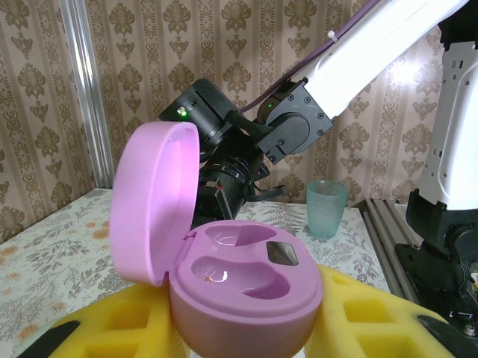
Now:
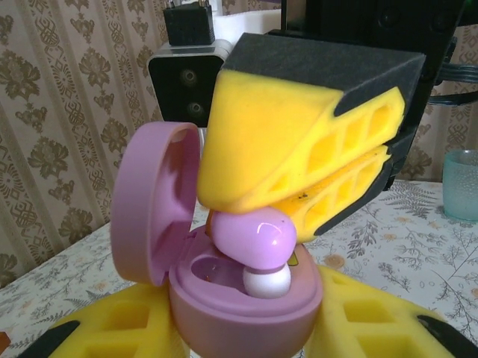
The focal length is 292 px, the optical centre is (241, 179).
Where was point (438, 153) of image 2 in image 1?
[308, 179]
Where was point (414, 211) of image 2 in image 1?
[287, 230]
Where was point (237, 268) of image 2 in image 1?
moved
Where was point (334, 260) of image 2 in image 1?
hidden
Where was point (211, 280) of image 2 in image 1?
moved
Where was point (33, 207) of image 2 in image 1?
out of view
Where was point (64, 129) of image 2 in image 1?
out of view
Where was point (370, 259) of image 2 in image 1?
hidden
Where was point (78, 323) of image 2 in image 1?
on the gripper
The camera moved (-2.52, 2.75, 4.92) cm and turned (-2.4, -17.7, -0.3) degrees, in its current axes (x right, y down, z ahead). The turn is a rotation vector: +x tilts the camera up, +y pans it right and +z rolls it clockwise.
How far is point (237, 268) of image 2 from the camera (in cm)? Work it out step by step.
In image 1: it moved, so can't triangulate
Estimated depth ≈ 7.0 cm
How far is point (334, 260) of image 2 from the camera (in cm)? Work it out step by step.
In image 1: hidden, so can't triangulate
Estimated depth ≈ 40.6 cm
